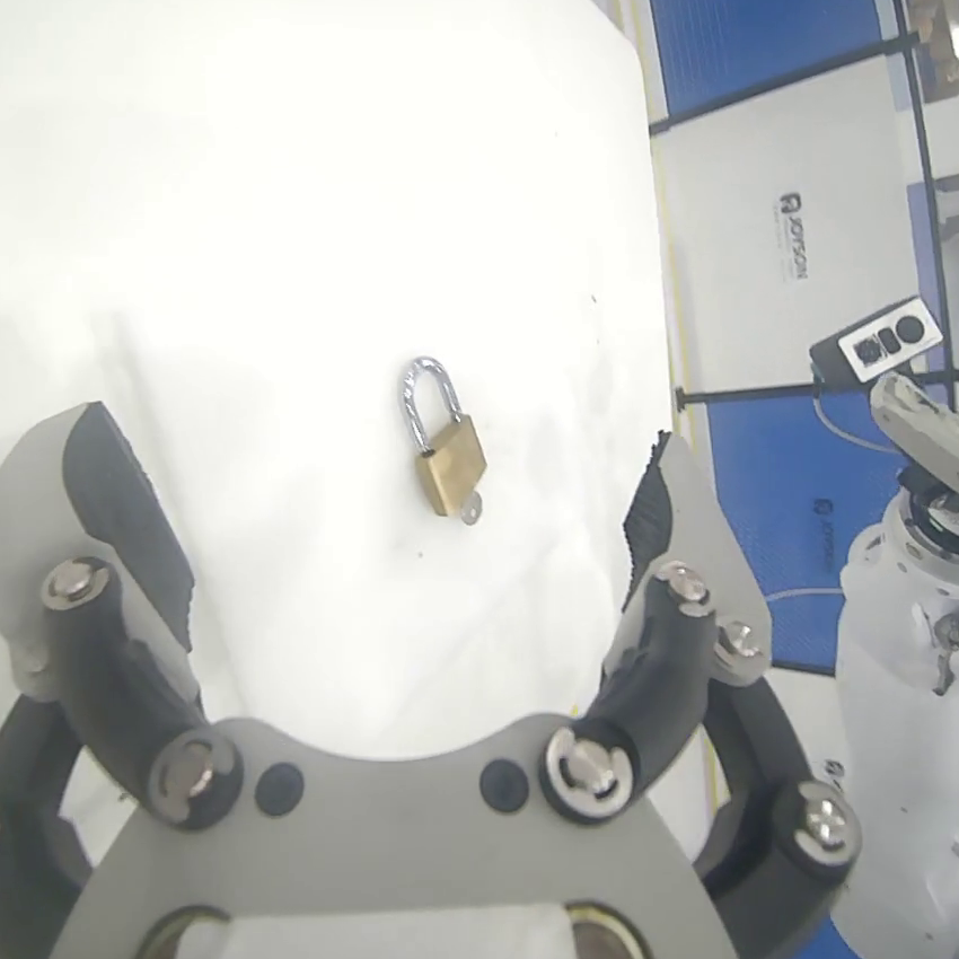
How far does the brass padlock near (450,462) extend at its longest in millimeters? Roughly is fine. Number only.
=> 93
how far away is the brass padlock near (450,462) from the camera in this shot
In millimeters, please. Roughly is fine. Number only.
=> 277
